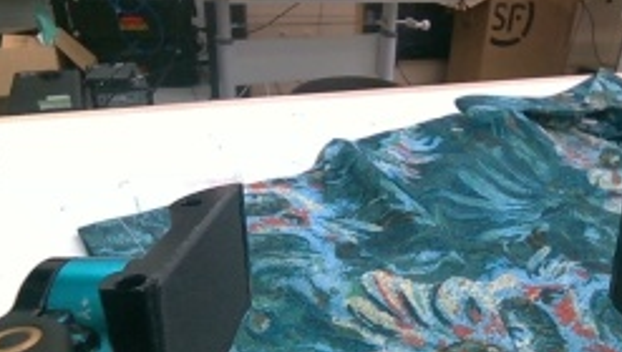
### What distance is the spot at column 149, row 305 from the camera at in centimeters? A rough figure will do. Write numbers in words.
seven centimetres

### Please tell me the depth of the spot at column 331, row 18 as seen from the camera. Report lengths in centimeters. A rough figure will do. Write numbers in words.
two hundred twenty-six centimetres

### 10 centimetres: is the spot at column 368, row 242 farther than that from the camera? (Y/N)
Y

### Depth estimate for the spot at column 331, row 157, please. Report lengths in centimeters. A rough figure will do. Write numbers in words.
thirty-one centimetres

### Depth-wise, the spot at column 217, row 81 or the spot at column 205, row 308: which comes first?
the spot at column 205, row 308

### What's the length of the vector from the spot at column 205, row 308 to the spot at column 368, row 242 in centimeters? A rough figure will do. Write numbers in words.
sixteen centimetres

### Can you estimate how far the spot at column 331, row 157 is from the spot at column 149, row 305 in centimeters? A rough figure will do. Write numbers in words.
twenty-four centimetres

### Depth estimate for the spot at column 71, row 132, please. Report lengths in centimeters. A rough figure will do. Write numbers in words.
thirty-seven centimetres

